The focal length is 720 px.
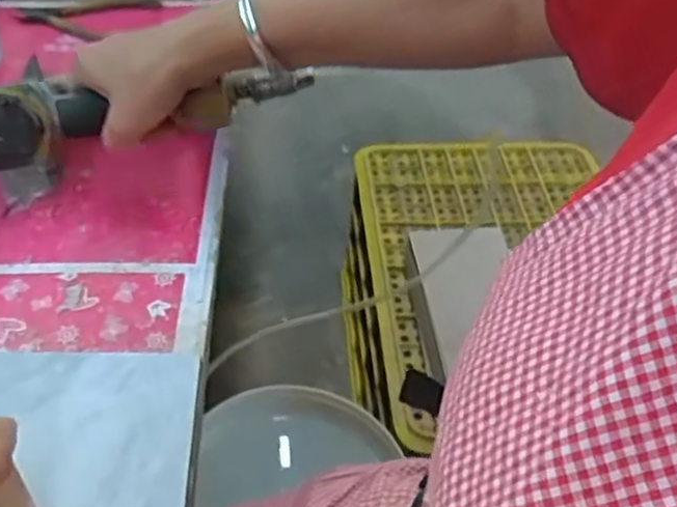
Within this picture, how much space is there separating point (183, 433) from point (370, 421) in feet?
1.435

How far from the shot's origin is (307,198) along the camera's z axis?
174.1cm

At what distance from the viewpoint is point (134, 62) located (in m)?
0.471

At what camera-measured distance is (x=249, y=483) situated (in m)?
0.768

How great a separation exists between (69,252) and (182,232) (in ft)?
0.278

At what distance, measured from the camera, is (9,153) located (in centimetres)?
49.5

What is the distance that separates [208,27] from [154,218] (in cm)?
16.2

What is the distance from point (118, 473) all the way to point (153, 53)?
0.869 ft

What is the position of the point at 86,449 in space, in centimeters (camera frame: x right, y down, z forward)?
(-14.4, 11.1, 39.9)

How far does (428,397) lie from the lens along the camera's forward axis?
49.5 centimetres

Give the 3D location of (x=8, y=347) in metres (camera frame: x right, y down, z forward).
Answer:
(-0.218, 0.062, 0.460)

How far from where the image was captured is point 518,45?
41.8 centimetres

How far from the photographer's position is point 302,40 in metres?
0.441

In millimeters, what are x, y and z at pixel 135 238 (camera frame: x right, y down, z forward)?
(-154, -11, 531)

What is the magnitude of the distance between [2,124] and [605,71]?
0.382 m

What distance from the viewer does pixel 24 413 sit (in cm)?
41.3

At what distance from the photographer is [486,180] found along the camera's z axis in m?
1.207

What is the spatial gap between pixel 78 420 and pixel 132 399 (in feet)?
0.108
